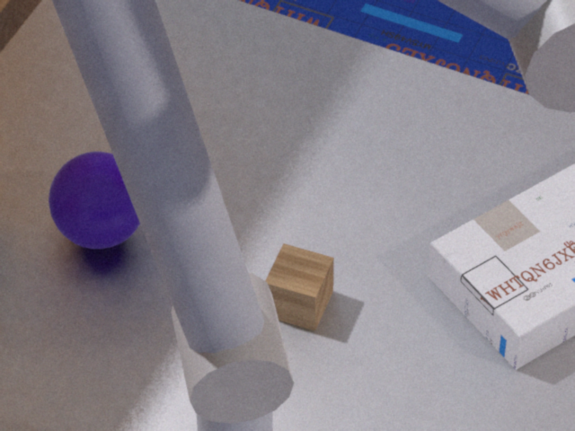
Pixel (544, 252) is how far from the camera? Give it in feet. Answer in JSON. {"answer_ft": 4.6}
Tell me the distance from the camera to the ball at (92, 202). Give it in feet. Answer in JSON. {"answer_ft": 4.6}
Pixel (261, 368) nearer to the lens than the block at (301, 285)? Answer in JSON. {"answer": true}
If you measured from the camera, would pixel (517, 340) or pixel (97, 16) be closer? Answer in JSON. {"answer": "pixel (97, 16)"}
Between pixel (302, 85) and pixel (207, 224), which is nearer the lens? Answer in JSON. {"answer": "pixel (207, 224)"}
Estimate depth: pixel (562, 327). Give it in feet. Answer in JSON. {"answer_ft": 4.5}
